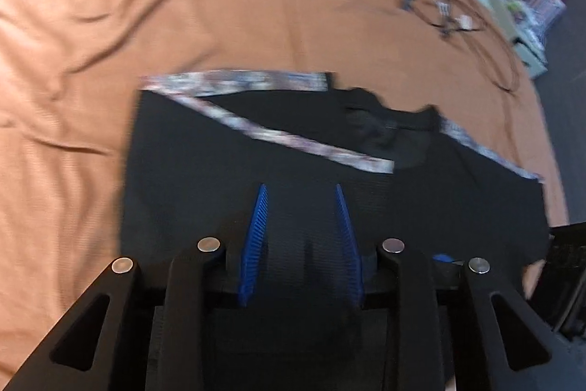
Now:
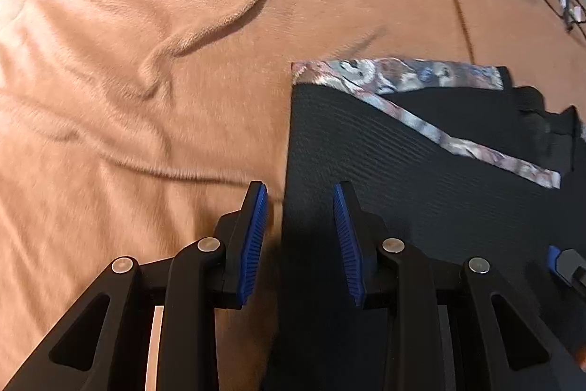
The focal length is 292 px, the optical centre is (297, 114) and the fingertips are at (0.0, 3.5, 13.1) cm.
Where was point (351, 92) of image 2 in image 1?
[165, 95]
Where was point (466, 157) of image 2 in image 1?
[268, 142]
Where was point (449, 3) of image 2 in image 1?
[282, 23]
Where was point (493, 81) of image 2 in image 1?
[312, 84]
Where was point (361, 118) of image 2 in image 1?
[178, 111]
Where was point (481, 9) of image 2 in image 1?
[320, 25]
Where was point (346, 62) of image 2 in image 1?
[179, 75]
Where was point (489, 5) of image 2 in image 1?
[332, 21]
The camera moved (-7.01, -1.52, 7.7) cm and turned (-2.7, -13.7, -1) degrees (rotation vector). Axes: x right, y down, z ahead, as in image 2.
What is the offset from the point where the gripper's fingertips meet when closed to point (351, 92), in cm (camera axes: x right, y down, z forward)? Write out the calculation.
In image 1: (165, 95)
Lens distortion: too large to triangulate
Estimated depth ≈ 15.2 cm
Right of the camera = (x − centre x) × depth / focal length = (351 − 297) × 15.2 / 292 = 2.8 cm
Down from the camera = (y − centre y) × depth / focal length = (92 − 114) × 15.2 / 292 = -1.1 cm
From the fingertips = (right, down, depth) − fingertips = (2.8, -1.1, 15.2) − (0.0, 3.5, 13.1) = (2.8, -4.6, 2.1) cm
Would the fingertips close on that exact spot? no
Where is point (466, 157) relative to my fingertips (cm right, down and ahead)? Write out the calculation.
In image 1: (268, 142)
Lens distortion: too large to triangulate
Estimated depth ≈ 15.4 cm
Right of the camera ≈ 10.3 cm
Down from the camera ≈ 2.7 cm
From the fingertips = (right, down, depth) − fingertips = (10.3, 2.7, 15.4) − (0.0, 3.5, 13.1) = (10.3, -0.8, 2.3) cm
Would the fingertips close on that exact spot? no
